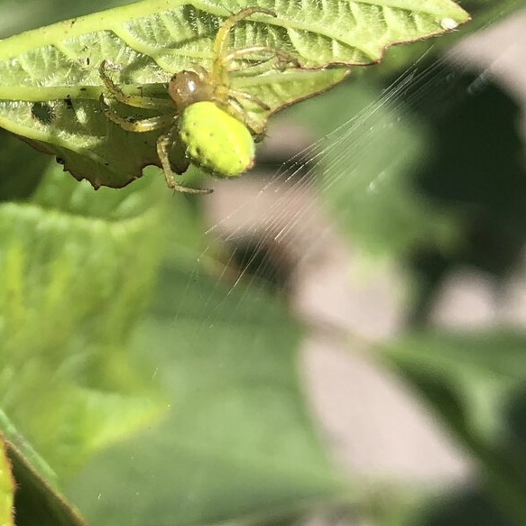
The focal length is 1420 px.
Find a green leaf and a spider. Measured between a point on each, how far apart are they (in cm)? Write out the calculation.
Green leaf: pixel (45, 317), depth ≈ 11.0 cm
Spider: pixel (203, 110), depth ≈ 9.8 cm
Gap across the image ≈ 2.0 cm
Depth gap = 11.0 − 9.8 = 1.2 cm
Straight-line distance = √(gap across the image² + depth gap²) = √(2.0² + 1.2²) = 2.3 cm
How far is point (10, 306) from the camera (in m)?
0.106
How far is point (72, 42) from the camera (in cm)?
8.8
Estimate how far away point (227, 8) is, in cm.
8.7
